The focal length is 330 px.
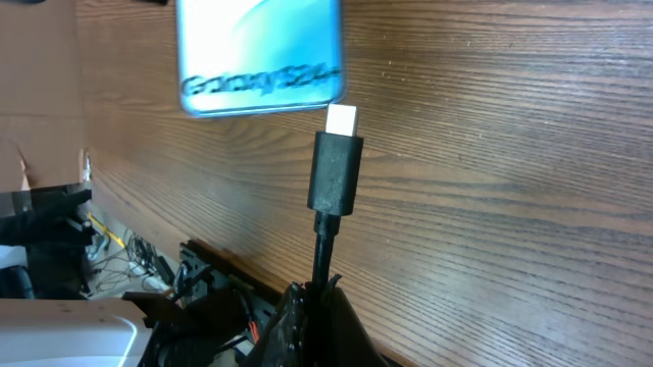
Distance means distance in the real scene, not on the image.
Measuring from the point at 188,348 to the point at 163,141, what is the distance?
33.4 centimetres

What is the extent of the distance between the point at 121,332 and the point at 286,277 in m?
0.182

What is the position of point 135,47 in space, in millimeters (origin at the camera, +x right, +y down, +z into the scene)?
(-311, -222, 542)

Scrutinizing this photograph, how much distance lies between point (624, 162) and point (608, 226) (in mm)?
43

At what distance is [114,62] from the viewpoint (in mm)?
592

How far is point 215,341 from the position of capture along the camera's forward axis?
362 millimetres

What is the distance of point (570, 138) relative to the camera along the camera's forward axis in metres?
0.221

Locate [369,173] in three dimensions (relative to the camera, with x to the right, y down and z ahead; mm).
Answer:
(44, -8, 317)

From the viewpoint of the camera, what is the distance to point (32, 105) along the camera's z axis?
65.4cm

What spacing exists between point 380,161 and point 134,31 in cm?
48.4

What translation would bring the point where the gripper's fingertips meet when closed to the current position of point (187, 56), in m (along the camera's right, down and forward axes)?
(-0.061, -0.091, 0.053)

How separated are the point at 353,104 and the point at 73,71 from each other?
0.683 meters

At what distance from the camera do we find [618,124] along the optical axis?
20.6 cm

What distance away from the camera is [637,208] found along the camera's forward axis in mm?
207

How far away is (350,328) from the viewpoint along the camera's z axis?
0.067 metres

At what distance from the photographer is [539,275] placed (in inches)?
9.65

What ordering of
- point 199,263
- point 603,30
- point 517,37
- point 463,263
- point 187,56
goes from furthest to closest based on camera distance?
point 199,263
point 463,263
point 517,37
point 603,30
point 187,56

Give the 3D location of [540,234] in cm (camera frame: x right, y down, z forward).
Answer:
(15.9, 3.9, 24.0)

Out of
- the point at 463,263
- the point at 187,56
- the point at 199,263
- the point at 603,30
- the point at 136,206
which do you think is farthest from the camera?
the point at 136,206

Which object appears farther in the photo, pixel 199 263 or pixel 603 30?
pixel 199 263

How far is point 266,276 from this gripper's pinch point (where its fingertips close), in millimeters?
360

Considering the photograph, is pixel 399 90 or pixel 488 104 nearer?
pixel 488 104

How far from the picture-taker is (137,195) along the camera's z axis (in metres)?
0.631

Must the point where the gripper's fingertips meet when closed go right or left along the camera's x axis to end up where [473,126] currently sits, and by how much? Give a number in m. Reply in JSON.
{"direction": "right", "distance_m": 0.117}

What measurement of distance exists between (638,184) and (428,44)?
17.0 centimetres

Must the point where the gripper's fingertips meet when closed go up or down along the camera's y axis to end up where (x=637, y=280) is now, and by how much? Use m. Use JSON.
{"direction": "down", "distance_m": 0.029}

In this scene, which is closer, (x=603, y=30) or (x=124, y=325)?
(x=603, y=30)
